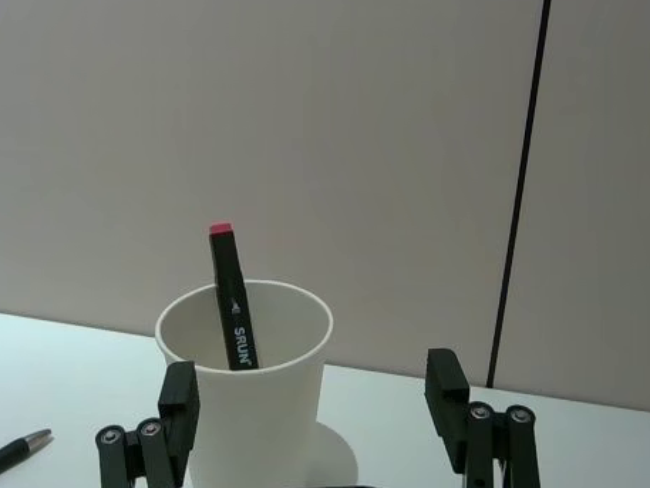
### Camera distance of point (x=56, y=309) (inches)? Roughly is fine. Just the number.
20

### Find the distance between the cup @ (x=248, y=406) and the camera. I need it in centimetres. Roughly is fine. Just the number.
26

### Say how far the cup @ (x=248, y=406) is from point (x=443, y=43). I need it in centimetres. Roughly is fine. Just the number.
24

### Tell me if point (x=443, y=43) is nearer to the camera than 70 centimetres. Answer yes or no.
Yes.

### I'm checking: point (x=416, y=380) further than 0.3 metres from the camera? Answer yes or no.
Yes.

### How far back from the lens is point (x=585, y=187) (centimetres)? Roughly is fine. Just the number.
36

